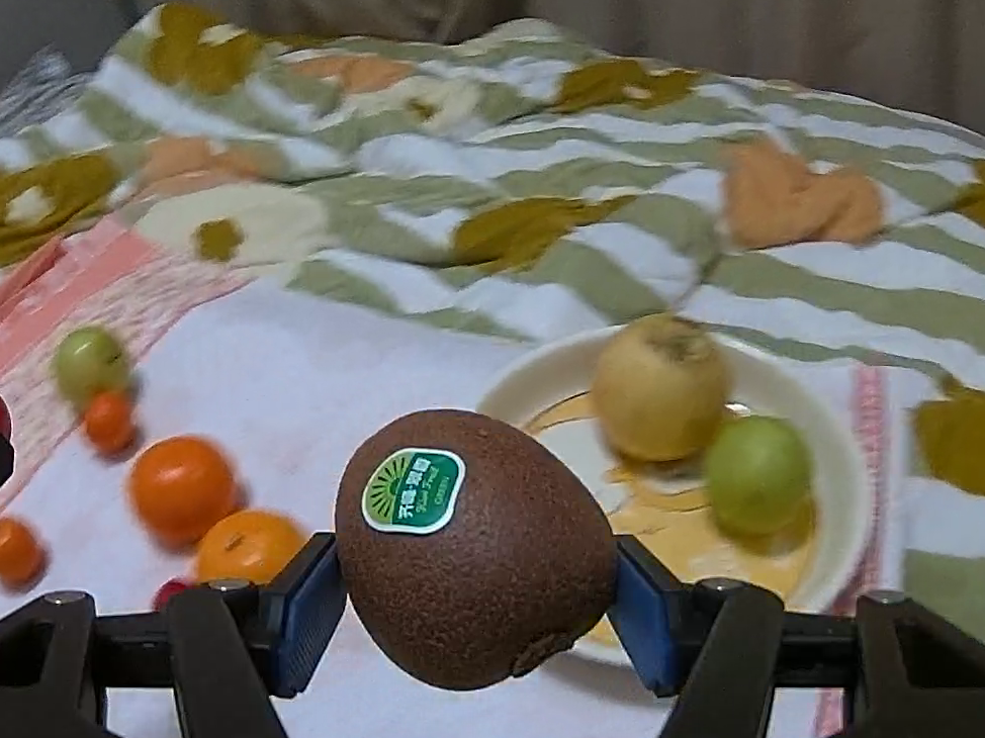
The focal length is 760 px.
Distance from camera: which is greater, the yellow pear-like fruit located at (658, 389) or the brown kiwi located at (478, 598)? the yellow pear-like fruit
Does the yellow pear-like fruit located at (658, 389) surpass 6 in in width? no
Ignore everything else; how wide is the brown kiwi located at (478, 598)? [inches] 1.8 in
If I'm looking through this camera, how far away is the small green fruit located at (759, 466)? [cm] 30.7 cm
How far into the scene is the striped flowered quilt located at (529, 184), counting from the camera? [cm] 95.6 cm
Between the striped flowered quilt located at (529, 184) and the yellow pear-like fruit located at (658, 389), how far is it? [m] 0.663 m
